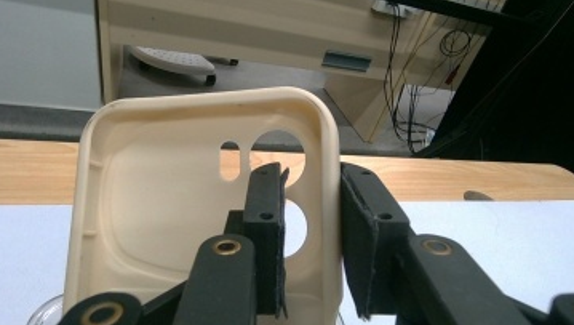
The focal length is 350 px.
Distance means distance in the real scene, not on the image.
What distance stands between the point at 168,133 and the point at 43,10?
1172mm

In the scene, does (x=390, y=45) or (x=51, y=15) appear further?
(x=390, y=45)

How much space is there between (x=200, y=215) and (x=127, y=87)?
1634mm

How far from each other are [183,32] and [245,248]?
1271 millimetres

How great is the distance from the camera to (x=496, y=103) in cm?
128.0

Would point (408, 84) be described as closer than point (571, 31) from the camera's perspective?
No

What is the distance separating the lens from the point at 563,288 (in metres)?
0.288

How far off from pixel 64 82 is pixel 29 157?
3.474ft

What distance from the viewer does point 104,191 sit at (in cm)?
12.8

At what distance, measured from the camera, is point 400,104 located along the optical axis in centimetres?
165.2

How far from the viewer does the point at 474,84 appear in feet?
4.305

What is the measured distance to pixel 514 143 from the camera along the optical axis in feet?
4.549

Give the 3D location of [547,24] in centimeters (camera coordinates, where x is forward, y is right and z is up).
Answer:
(113.4, 82.3, 43.5)

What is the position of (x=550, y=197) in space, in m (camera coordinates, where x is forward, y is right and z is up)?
(0.449, 0.335, -0.045)

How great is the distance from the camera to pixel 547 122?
1.342 meters

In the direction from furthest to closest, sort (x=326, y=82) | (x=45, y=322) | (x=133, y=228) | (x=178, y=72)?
(x=326, y=82), (x=178, y=72), (x=45, y=322), (x=133, y=228)

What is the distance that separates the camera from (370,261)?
3.03 inches
